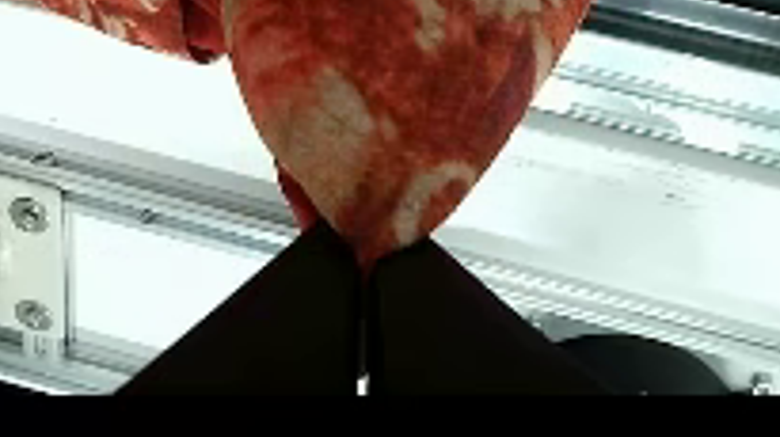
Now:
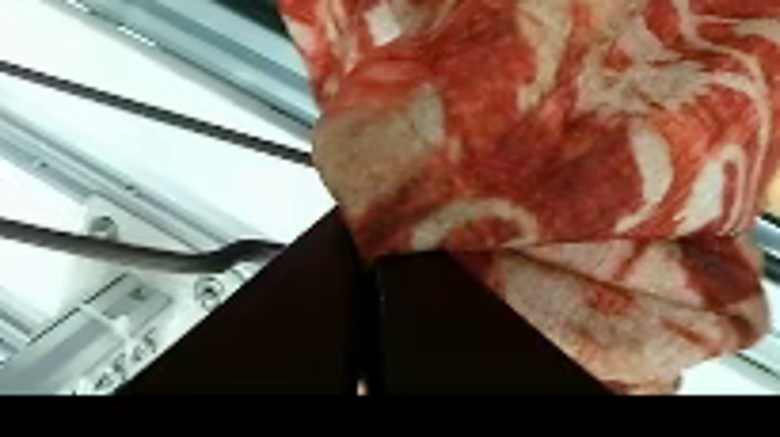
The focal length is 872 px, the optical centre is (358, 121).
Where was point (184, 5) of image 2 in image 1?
out of view
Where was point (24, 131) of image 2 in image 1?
out of view
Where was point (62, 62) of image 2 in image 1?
out of view
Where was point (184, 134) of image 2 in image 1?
out of view
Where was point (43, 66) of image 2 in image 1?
out of view
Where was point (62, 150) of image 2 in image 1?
out of view
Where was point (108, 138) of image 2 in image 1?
out of view
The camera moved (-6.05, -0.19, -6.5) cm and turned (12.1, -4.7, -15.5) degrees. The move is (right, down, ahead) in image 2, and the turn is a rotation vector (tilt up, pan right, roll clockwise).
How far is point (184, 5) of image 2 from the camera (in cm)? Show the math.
In image 1: out of view, so can't triangulate
Estimated depth ≈ 47.5 cm
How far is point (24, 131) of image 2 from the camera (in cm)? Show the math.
In image 1: out of view, so can't triangulate
Estimated depth ≈ 53.6 cm
